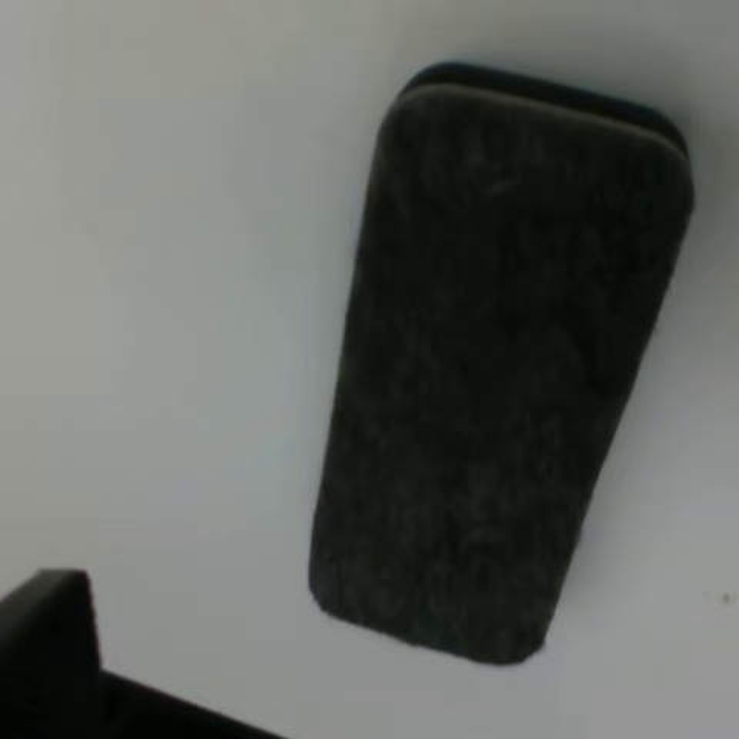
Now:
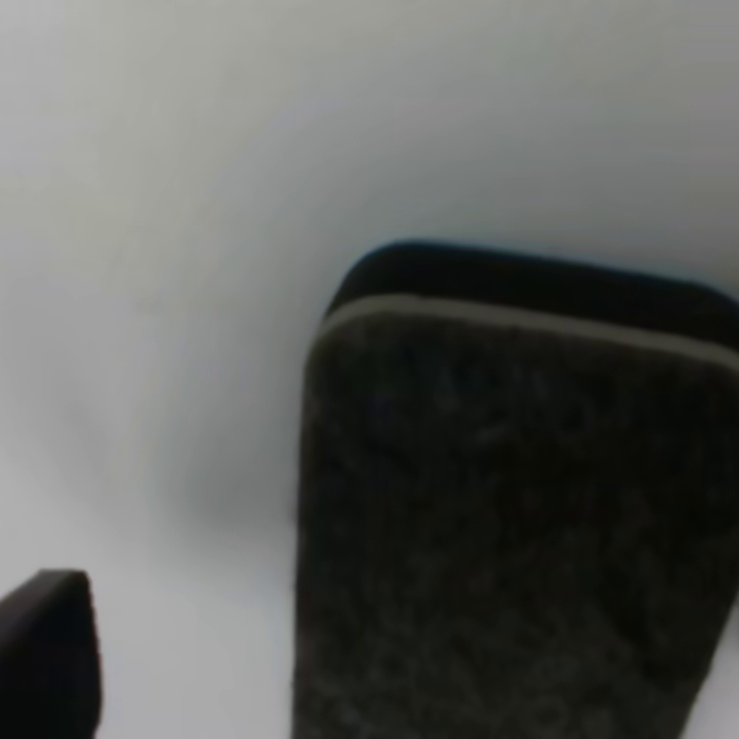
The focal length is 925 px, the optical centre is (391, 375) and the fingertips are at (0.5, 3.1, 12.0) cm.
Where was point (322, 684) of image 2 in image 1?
[356, 399]
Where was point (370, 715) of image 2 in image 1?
[388, 429]
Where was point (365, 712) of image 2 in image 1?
[385, 426]
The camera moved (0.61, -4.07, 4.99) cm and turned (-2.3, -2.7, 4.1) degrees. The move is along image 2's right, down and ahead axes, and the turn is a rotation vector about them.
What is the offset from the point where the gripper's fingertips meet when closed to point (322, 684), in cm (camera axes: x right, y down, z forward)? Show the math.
Match in image 1: (356, 399)
Lens distortion: small
With the camera's turn undone = (356, 399) rotated by (2.3, 2.7, -4.1) degrees = (400, 363)
Parallax in y = 363 − 684 = -321 px
Pixels from centre = 363 − 375 = -12 px
Depth = (focal length × move down − pixels from centre × move ahead) / parallax = (925 × (-4.07) − (-12) × 4.99) / (-321) = (-3764.75 − (-59.88)) / (-321) = -3704.87 / (-321) = 11.5 cm
Right of the camera = (x − centre x) × depth / focal length = (322 − 391) × 11.5 / 925 = -0.9 cm
Down from the camera = (y − centre y) × depth / focal length = (684 − 375) × 11.5 / 925 = 3.8 cm
From the fingertips = (right, down, depth) − fingertips = (-0.9, 3.8, 11.5) − (0.5, 3.1, 12.0) = (-1.4, 0.7, -0.5) cm
Is that point where the fingertips would close? yes
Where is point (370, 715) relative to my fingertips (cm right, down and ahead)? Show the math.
Match in image 1: (388, 429)
Lens distortion: small
With the camera's turn undone = (388, 429) rotated by (2.3, 2.7, -4.1) degrees = (434, 390)
Parallax in y = 390 − 715 = -325 px
Pixels from centre = 390 − 375 = 15 px
Depth = (focal length × move down − pixels from centre × move ahead) / parallax = (925 × (-4.07) − 15 × 4.99) / (-325) = (-3764.75 − 74.85) / (-325) = -3839.6 / (-325) = 11.8 cm
Right of the camera = (x − centre x) × depth / focal length = (370 − 391) × 11.8 / 925 = -0.3 cm
Down from the camera = (y − centre y) × depth / focal length = (715 − 375) × 11.8 / 925 = 4.3 cm
From the fingertips = (right, down, depth) − fingertips = (-0.3, 4.3, 11.8) − (0.5, 3.1, 12.0) = (-0.8, 1.2, -0.2) cm
Is that point where the fingertips would close? maybe
